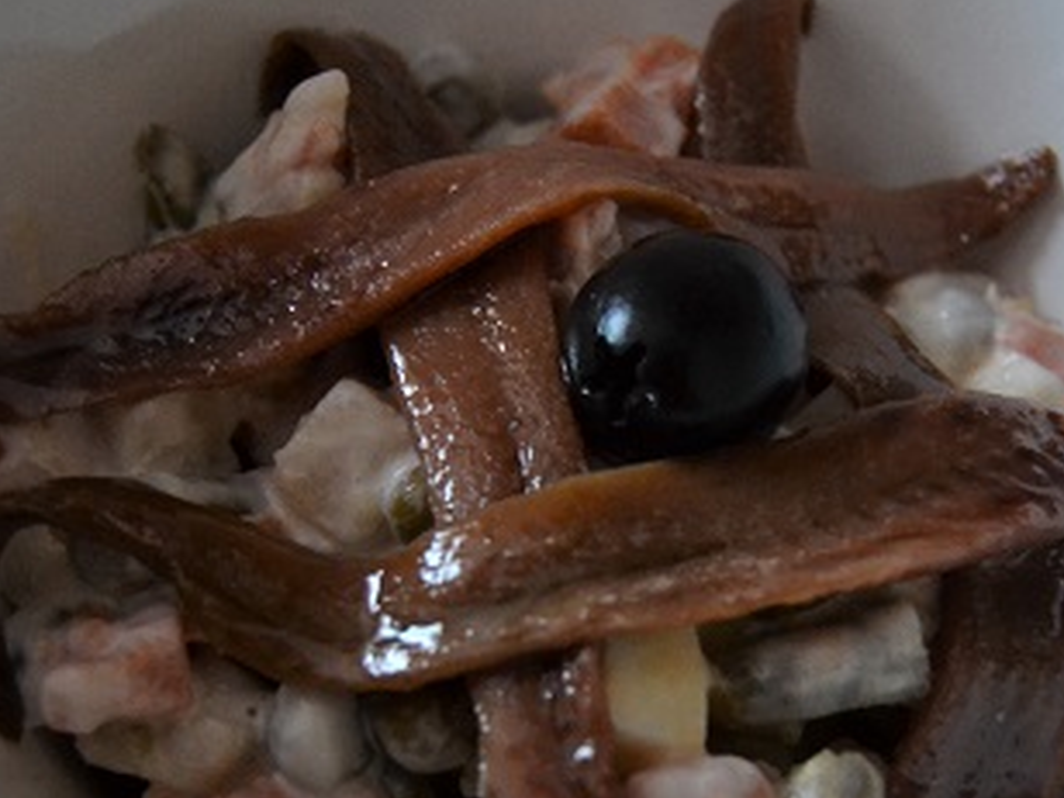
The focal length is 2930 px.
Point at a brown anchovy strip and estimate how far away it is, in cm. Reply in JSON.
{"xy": [582, 551], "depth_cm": 20.6}
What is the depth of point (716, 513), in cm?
20.9
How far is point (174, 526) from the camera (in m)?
0.212
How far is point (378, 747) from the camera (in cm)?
21.2
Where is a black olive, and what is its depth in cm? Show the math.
Position in the image: (682, 347)
Edge pixels: (571, 402), (792, 295)
Apparent span = sqrt((792 - 571)^2 + (402 - 295)^2) = 246 px
True span ≈ 1.8 cm
Distance = focal length * true span / apparent span = 2930 * 1.8 / 246 = 21.4 cm
